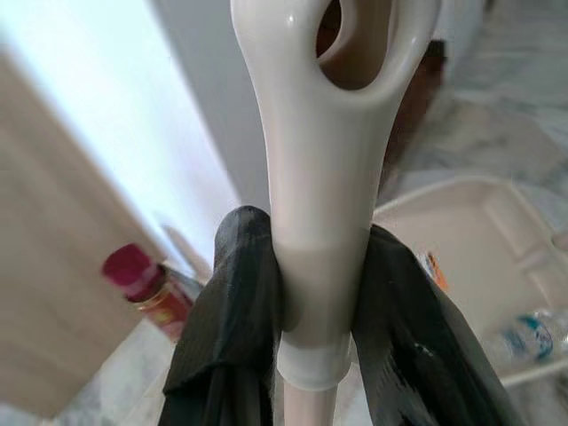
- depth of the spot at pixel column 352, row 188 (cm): 6.7
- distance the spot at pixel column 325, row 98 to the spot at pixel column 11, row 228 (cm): 95.0
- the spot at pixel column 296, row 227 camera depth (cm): 7.1
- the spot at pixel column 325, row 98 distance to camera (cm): 5.8
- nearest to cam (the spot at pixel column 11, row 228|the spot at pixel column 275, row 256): spot at pixel column 275, row 256
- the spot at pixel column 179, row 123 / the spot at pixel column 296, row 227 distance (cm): 39.3
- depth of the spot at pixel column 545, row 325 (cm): 44.2
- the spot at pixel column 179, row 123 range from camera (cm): 42.6
